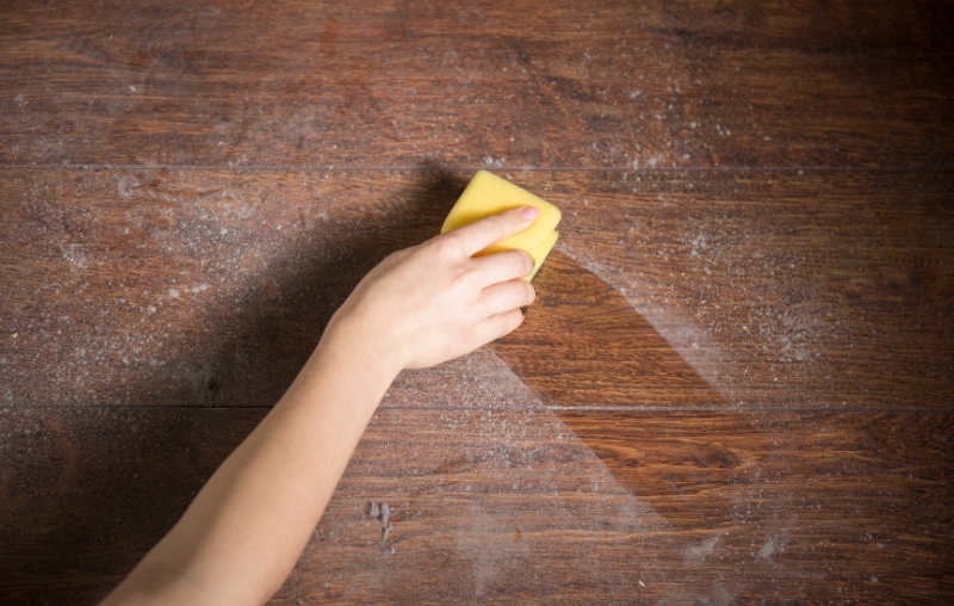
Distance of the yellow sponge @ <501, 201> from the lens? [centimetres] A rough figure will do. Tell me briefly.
Looks like 48 cm.
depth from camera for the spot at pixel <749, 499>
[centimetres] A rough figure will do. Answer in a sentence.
That's 49 cm.
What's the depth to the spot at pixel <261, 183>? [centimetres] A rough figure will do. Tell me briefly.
53 cm, roughly.
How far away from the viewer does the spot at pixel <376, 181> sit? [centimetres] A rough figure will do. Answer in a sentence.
I'd say 53 cm.
